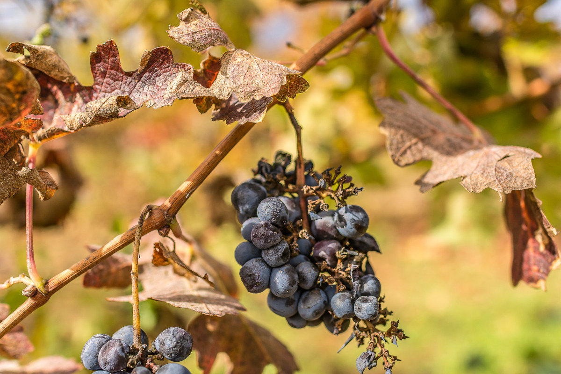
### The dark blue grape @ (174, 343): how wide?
0.012 m

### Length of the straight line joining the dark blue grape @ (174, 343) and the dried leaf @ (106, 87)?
0.103 m

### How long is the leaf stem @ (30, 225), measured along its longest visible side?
0.057 m

